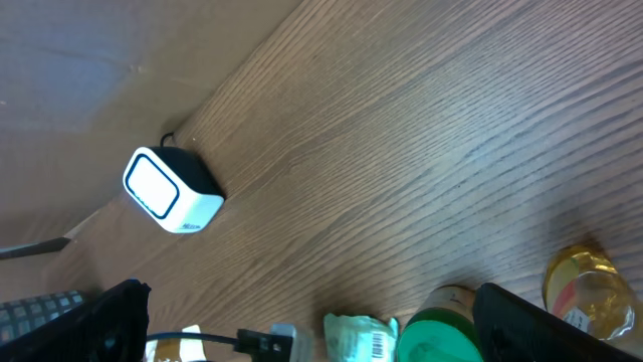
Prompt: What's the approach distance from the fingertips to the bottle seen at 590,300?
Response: 79 millimetres

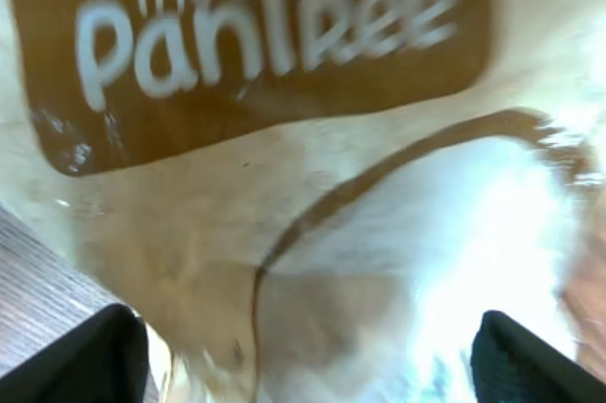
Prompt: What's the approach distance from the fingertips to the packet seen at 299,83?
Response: 33 millimetres

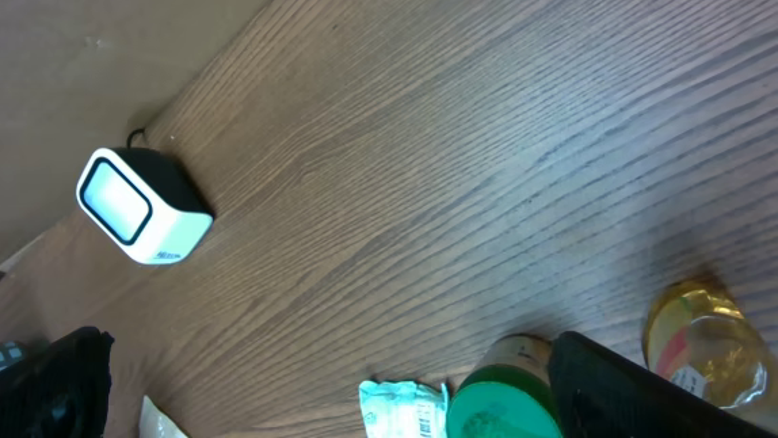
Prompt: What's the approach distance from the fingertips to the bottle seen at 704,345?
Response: 84 millimetres

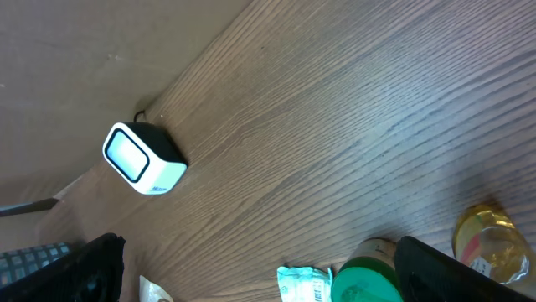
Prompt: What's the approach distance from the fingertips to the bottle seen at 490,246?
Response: 84 millimetres

